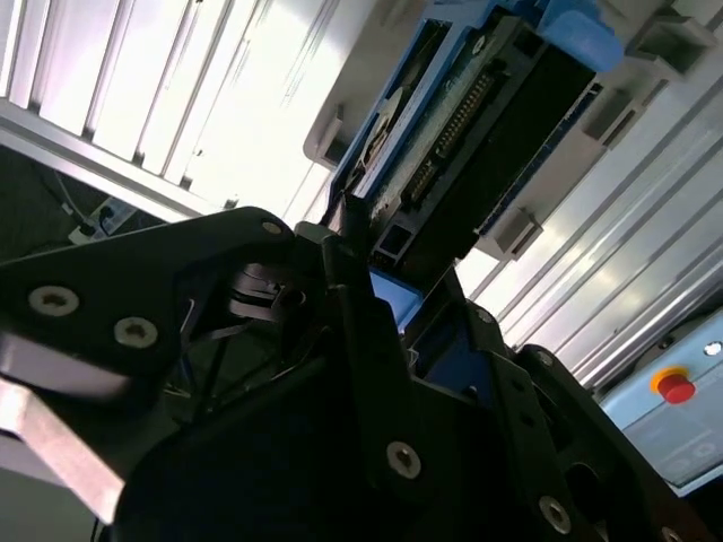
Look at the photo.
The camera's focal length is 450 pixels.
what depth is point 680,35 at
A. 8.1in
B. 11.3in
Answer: B.
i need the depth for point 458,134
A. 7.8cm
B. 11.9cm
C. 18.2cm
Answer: B.
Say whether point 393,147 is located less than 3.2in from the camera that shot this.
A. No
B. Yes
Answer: A.
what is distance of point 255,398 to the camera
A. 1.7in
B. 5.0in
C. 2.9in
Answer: C.
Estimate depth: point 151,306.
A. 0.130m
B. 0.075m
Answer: B.
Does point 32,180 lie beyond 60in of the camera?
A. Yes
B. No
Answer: B.
